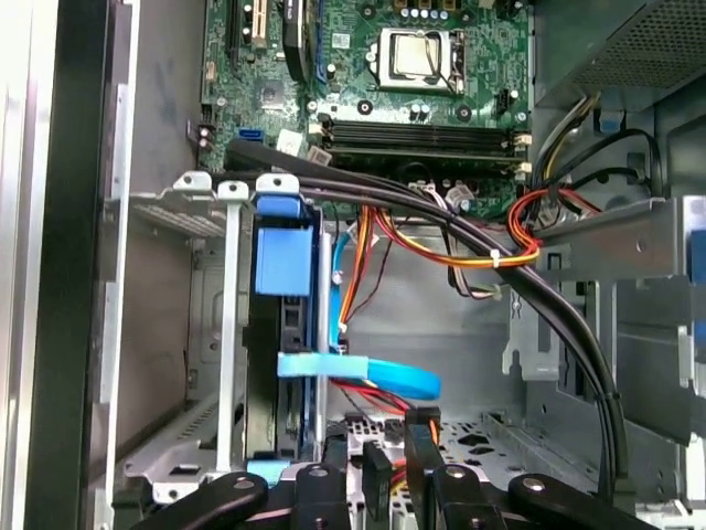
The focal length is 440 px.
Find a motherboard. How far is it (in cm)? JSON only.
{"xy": [408, 91], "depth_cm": 32.5}
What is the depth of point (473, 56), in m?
0.332
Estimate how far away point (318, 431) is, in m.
0.184
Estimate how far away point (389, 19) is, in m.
0.330
